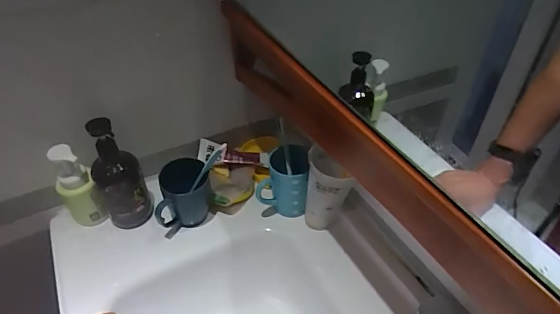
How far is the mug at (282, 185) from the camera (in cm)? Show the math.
Edges: (289, 144), (289, 217)
Real size: about 12.9 cm
Size in the image = 217 - 144 = 73 px
Focal length: about 390 px
Distance = focal length * real size / size in the image = 390 * 12.9 / 73 = 68.9 cm
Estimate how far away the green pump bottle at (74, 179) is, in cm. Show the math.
Edges: (59, 143), (92, 226)
Real size: about 14.6 cm
Size in the image = sqrt((92 - 59)^2 + (226 - 143)^2) = 89 px
Distance = focal length * real size / size in the image = 390 * 14.6 / 89 = 64.0 cm
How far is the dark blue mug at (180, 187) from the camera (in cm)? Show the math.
Edges: (182, 157), (182, 226)
Real size: about 12.0 cm
Size in the image = 226 - 157 = 69 px
Distance = focal length * real size / size in the image = 390 * 12.0 / 69 = 67.8 cm
